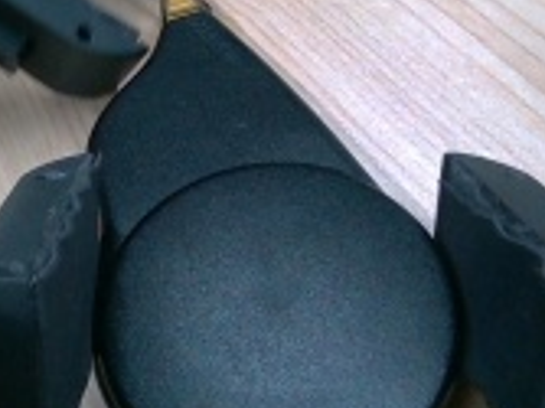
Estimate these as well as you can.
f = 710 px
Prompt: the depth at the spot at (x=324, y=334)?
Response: 0.084 m

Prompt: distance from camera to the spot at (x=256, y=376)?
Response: 0.081 m

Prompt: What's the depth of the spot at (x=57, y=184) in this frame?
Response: 0.082 m

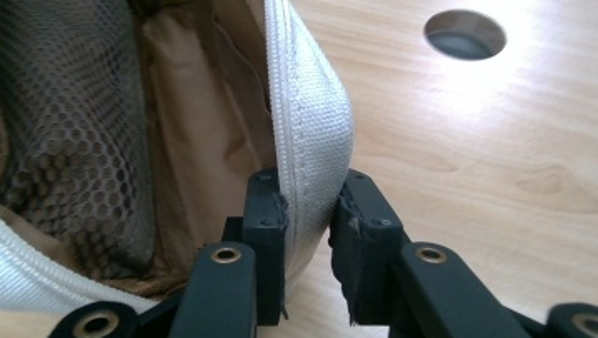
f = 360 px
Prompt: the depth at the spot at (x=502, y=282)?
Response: 0.158 m

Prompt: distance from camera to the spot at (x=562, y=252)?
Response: 0.165 m

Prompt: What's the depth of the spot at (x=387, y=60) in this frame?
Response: 0.232 m

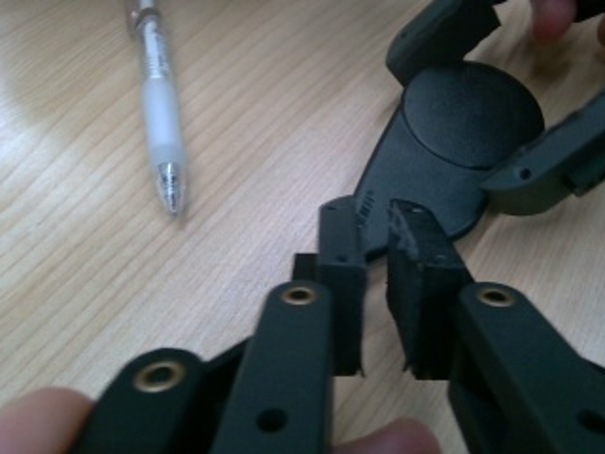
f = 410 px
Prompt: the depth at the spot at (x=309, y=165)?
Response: 0.140 m

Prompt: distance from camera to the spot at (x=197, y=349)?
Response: 0.110 m

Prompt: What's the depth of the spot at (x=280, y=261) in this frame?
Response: 0.123 m

